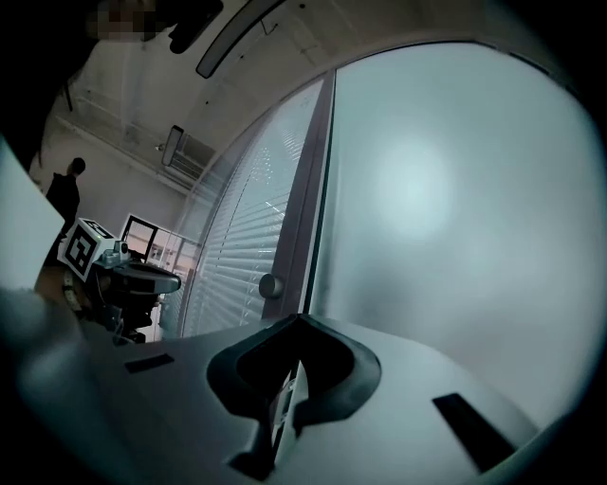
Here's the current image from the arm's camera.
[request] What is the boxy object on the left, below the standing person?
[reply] It is a white cube with black square marker patterns on its sides.
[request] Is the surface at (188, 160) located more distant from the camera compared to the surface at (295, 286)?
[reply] Yes
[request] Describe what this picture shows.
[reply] A wide-angle view from a gripper in an indoor room shows a frosted panel beside a section with blinds, with a person in dark clothes and a cube with black-and-white markers on the left.
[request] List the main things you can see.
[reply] Gripper, frosted panel, window blinds, round knob, person, cube with black-and-white markers, ceiling lights
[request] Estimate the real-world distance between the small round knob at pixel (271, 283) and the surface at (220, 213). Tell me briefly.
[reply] Somewhere around 0.439 meters.
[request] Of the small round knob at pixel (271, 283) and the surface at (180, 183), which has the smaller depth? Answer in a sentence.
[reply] The small round knob at pixel (271, 283) sits closer.
